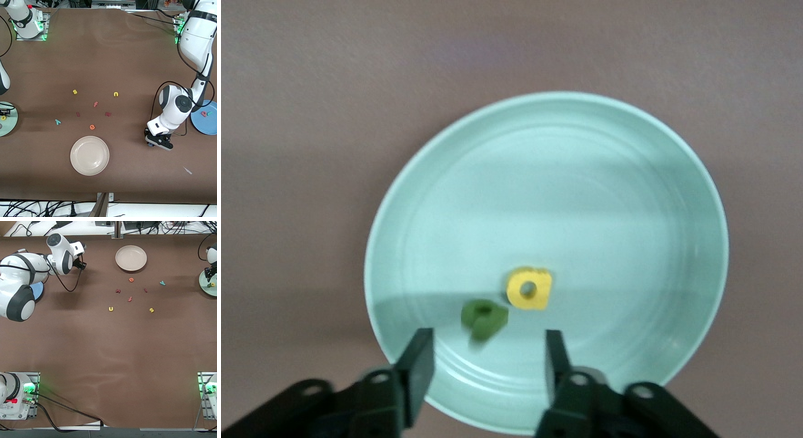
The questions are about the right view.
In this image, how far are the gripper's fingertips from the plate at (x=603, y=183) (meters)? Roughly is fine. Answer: roughly 0.11 m
